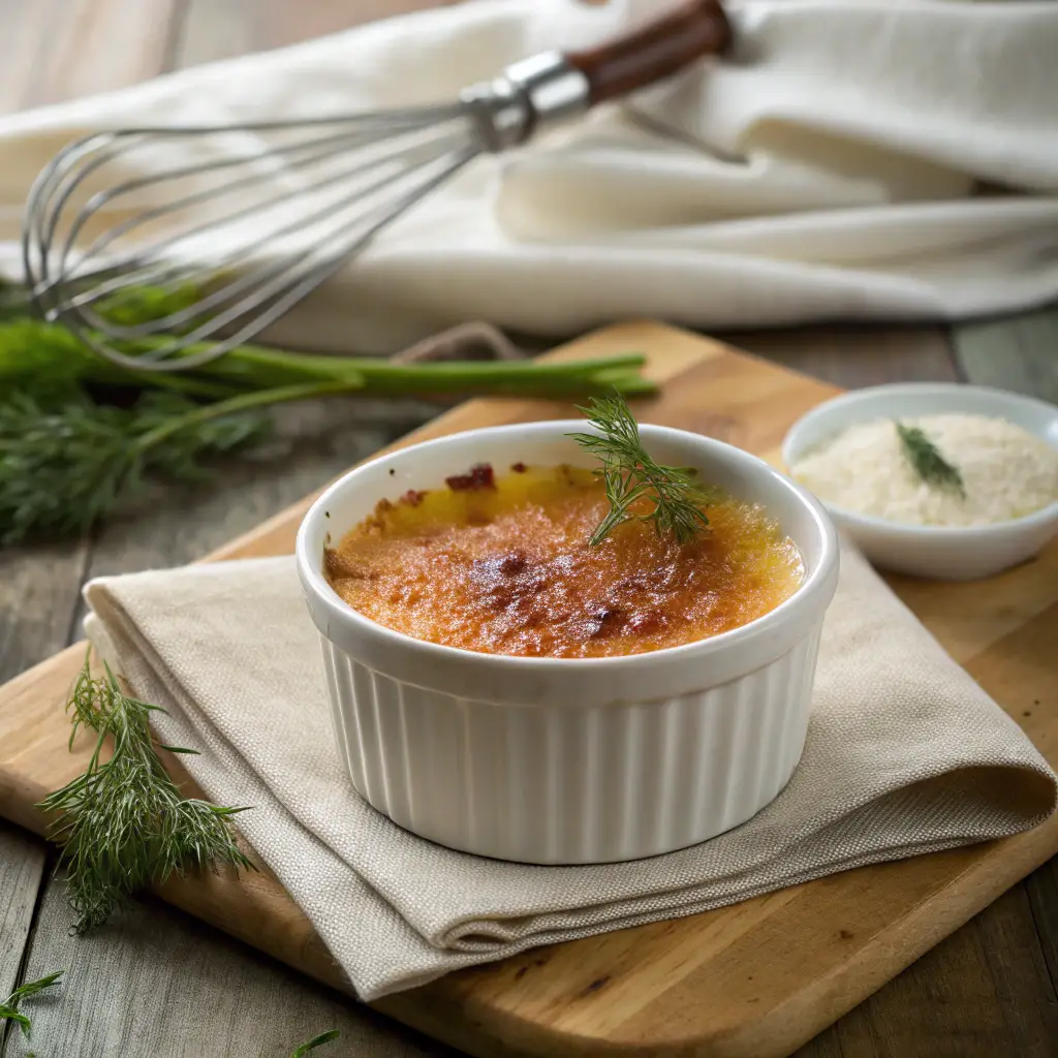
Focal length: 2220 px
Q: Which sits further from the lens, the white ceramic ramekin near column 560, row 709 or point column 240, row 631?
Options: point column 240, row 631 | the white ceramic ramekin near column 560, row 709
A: point column 240, row 631
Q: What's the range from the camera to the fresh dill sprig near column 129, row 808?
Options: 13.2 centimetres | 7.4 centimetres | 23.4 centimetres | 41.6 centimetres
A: 41.6 centimetres
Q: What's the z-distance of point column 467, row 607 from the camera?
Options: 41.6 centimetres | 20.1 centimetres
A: 41.6 centimetres
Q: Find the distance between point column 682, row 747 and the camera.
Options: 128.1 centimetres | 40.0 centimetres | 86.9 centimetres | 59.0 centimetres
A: 40.0 centimetres
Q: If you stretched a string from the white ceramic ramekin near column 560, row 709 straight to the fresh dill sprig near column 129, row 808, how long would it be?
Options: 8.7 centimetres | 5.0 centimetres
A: 8.7 centimetres
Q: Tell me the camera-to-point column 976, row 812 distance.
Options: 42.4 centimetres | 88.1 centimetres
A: 42.4 centimetres
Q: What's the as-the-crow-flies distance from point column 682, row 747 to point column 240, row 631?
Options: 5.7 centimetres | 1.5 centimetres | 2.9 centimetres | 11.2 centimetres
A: 11.2 centimetres
